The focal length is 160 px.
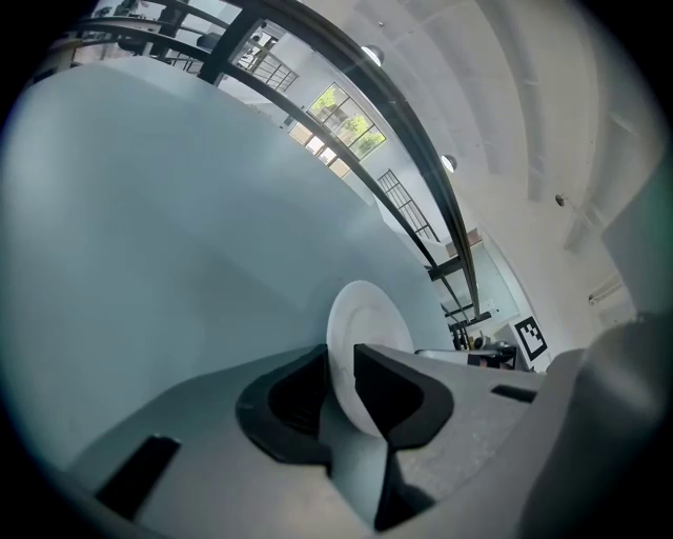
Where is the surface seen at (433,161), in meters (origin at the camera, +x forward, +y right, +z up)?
(0.419, 0.311, 0.348)

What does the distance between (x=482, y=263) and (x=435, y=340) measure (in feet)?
21.334

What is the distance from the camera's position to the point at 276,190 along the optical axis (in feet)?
0.529

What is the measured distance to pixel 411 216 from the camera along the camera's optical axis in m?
5.479

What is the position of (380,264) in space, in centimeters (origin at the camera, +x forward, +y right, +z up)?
(28.7, 7.6, 0.6)

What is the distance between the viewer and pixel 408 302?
0.321 m

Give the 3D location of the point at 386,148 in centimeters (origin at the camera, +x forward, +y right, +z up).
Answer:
(622.6, 220.5, 551.7)

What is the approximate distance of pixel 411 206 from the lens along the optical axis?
5584 mm

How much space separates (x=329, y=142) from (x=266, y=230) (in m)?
0.426

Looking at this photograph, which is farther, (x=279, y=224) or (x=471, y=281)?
(x=471, y=281)

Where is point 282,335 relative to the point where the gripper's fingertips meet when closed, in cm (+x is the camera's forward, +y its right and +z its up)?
(0.0, -5.0, 0.3)

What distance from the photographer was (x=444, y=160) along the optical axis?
344.0cm

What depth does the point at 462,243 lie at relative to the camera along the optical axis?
29.03 inches

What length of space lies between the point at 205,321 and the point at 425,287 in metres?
0.595

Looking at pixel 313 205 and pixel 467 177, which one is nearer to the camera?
pixel 313 205

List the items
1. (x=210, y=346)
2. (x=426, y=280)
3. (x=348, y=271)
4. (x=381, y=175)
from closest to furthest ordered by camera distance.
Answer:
(x=210, y=346)
(x=348, y=271)
(x=426, y=280)
(x=381, y=175)

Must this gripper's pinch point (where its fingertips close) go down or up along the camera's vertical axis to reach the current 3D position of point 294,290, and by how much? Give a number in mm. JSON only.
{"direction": "up", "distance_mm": 35}

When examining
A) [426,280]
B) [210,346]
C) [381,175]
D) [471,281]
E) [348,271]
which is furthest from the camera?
[381,175]

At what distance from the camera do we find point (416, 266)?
57.6cm

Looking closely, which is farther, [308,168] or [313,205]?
[308,168]

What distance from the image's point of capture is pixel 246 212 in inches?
4.77

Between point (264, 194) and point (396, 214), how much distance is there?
0.598m

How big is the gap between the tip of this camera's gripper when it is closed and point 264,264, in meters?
0.085

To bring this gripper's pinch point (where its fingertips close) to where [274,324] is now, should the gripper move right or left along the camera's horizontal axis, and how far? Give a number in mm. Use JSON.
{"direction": "left", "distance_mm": 51}

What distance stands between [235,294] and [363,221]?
11.42 inches

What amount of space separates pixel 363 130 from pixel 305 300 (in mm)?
7950

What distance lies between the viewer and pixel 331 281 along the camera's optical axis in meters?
0.164
